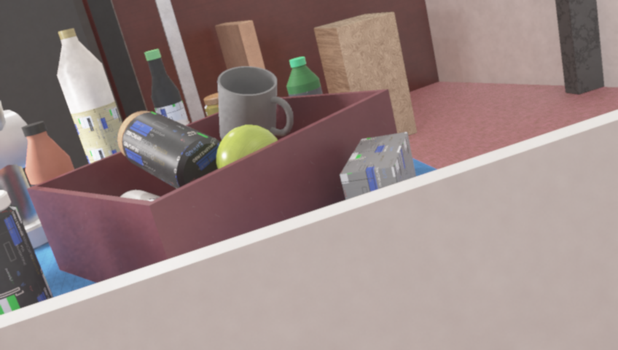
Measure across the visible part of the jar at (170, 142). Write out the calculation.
True size ≈ 7.4 cm
Edge pixels: (156, 176), (179, 123)
Size in the image = √((179 - 156)² + (176 - 123)²) = 58 px
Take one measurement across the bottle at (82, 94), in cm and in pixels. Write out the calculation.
True size ≈ 8.6 cm
Edge pixels: (66, 100), (108, 85)
Size in the image = √((108 - 66)² + (100 - 85)²) = 45 px
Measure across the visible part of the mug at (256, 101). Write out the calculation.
True size ≈ 9.8 cm
Edge pixels: (219, 103), (284, 100)
Size in the image = √((284 - 219)² + (103 - 100)²) = 65 px
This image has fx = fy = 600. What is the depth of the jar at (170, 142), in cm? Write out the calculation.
Distance from the camera = focal length × true size / size in the image = 600 × 7.4 / 58 = 76.6 cm
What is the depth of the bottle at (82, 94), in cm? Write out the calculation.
Distance from the camera = focal length × true size / size in the image = 600 × 8.6 / 45 = 114.7 cm
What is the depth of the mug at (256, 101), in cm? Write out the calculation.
Distance from the camera = focal length × true size / size in the image = 600 × 9.8 / 65 = 90.5 cm
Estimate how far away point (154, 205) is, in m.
0.569
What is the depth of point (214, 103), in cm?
127.0
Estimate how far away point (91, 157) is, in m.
1.203
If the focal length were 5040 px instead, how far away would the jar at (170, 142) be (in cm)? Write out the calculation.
Distance from the camera = focal length × true size / size in the image = 5040 × 7.4 / 58 = 643.0 cm
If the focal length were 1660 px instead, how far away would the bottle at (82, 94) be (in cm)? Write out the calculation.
Distance from the camera = focal length × true size / size in the image = 1660 × 8.6 / 45 = 317.2 cm
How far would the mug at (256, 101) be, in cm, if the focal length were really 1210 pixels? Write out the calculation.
Distance from the camera = focal length × true size / size in the image = 1210 × 9.8 / 65 = 182.4 cm
